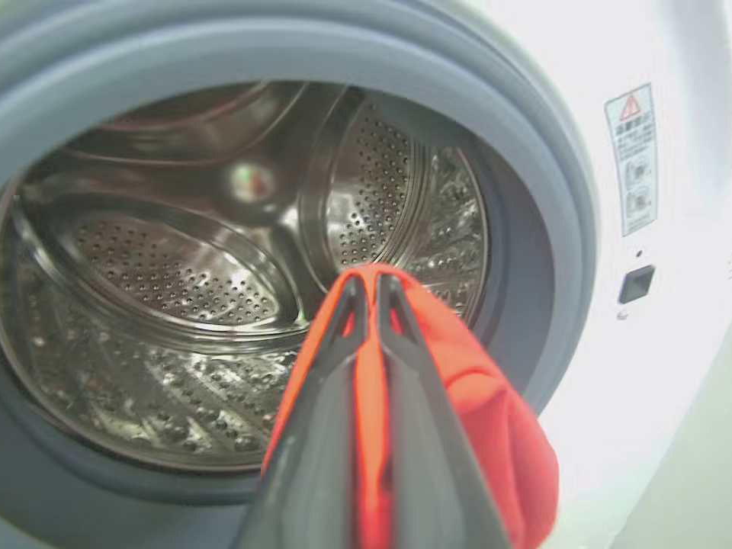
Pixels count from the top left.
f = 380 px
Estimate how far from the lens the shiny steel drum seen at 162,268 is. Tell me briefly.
Measured from the camera, the shiny steel drum seen at 162,268 is 52.7 cm away.

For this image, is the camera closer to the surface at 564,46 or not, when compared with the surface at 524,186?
Yep

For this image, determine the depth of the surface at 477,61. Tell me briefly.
In this image, the depth of the surface at 477,61 is roughly 12.8 cm.

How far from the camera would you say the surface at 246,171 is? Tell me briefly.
The surface at 246,171 sits 49.5 cm from the camera.

